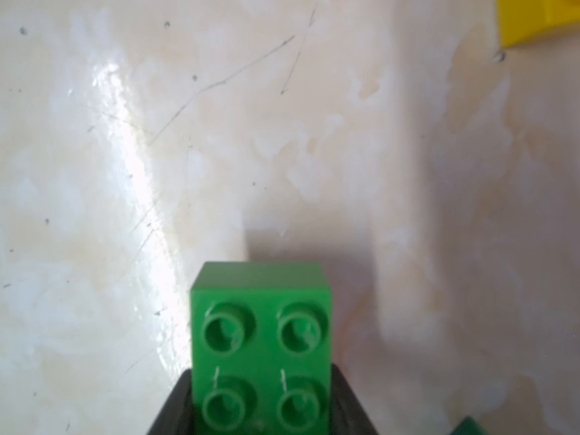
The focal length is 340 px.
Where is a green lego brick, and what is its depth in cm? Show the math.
Pixel: (259, 305)
Endpoints: (192, 385), (329, 385)
Apparent span = 329 - 192 = 137 px
Physical span: about 3.1 cm
Distance = focal length * physical span / apparent span = 340 * 3.1 / 137 = 7.7 cm
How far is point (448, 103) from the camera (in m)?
0.105
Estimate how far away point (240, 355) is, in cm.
7.6
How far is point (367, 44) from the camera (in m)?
0.105
